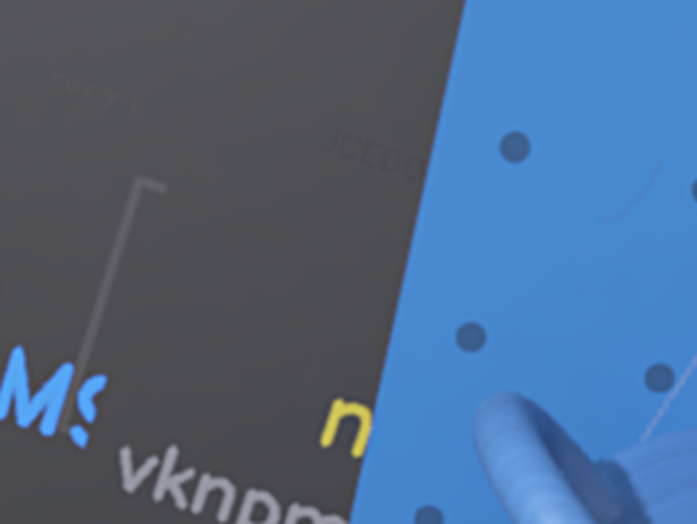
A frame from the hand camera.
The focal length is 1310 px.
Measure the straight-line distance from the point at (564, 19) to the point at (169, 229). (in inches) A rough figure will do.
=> Around 3 inches
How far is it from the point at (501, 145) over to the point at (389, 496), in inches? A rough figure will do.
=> Around 3 inches
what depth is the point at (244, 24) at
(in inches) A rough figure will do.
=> Around 10 inches
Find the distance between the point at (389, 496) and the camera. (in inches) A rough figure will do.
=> Around 11 inches
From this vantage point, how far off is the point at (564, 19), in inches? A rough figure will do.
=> Around 10 inches
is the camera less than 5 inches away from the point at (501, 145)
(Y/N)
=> N
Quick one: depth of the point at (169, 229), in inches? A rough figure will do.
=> Around 10 inches
